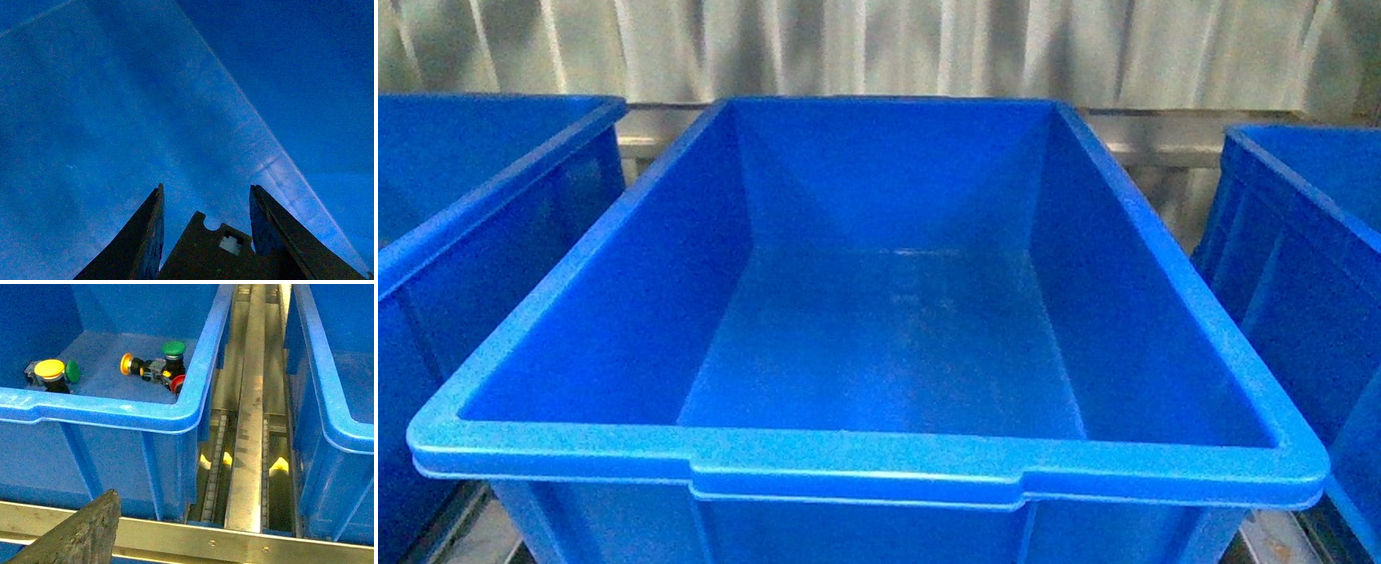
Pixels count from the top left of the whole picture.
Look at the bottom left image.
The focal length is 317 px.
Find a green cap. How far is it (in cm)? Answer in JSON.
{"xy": [74, 372], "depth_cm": 52.3}
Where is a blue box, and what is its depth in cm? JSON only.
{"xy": [205, 369], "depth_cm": 27.4}
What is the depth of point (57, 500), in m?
0.339
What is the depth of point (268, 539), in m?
0.315
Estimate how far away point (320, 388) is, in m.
0.259
